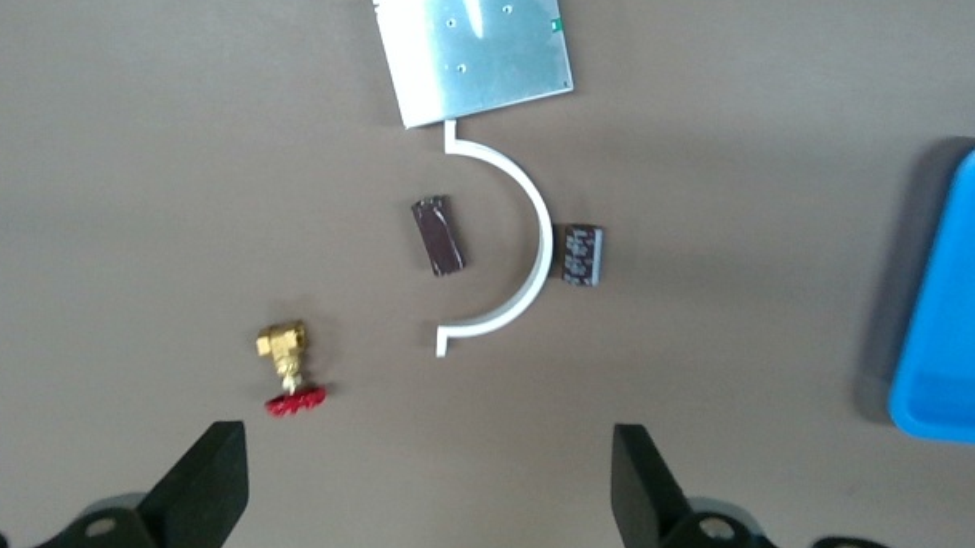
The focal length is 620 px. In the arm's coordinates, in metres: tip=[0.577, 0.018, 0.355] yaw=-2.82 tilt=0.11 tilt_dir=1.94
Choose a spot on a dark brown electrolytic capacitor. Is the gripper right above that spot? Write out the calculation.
Dark brown electrolytic capacitor: pixel (433, 215)
Spot straight below the gripper: (453, 213)
Gap right in the picture ~ -0.016 m
Gap up in the picture ~ 0.002 m
Picture right, in the arm's axes = (cos(yaw), sin(yaw)) = (cos(-2.82), sin(-2.82)) = (-0.949, -0.316)
Picture up, in the arm's axes = (-sin(yaw), cos(yaw)) = (0.316, -0.949)
Move = gap right * picture right + gap up * picture up = -0.016 * (-0.949, -0.316) + 0.002 * (0.316, -0.949) = (0.016, 0.003) m
New position = tip + move = (0.577, 0.018) + (0.016, 0.003) = (0.593, 0.021) m
Distance to move = sqrt(0.016**2 + 0.003**2) = 0.016 m
Lined up (within 0.02 m)? 0.016 < 0.02, so yes
